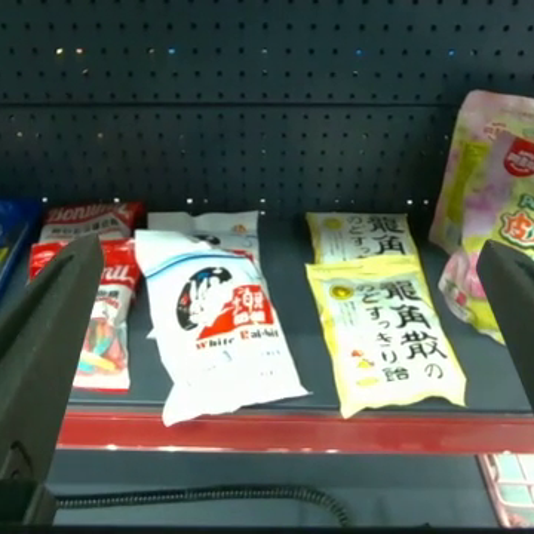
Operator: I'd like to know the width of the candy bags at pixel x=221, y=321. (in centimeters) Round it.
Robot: 12 cm
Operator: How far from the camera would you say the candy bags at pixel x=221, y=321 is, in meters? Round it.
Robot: 0.46 m
